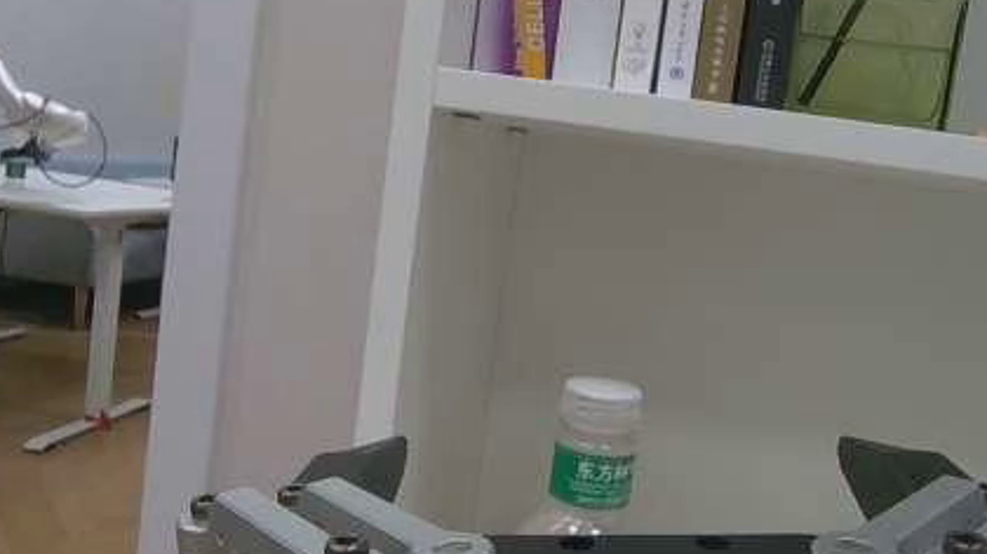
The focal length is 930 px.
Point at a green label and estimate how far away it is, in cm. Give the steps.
Position in the image: (586, 477)
Edges: (553, 472), (632, 486)
Size in pixels = sqrt((632 - 553)^2 + (486 - 472)^2) = 80 px
Actual size: about 3.9 cm
Depth = focal length * actual size / size in pixels = 930 * 3.9 / 80 = 45.3 cm
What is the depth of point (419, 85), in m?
0.419
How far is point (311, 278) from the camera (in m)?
0.693
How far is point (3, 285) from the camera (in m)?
4.246
